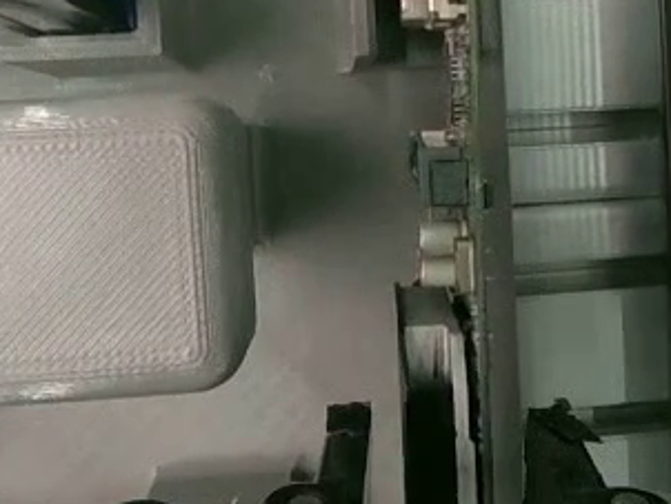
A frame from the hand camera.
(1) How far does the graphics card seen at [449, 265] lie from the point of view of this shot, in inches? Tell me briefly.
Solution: The distance from the camera to the graphics card seen at [449, 265] is 6.0 in.
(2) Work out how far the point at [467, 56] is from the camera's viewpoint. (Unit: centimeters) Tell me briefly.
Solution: The point at [467, 56] is at a depth of 14.8 cm.
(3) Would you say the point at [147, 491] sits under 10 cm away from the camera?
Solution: Nope.
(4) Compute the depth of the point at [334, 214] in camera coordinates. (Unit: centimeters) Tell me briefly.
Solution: The point at [334, 214] lies at roughly 22.4 cm from the camera.
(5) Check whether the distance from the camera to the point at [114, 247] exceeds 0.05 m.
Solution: Yep.
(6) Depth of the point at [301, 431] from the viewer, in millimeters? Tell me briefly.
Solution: The point at [301, 431] appears at a camera distance of 231 mm.
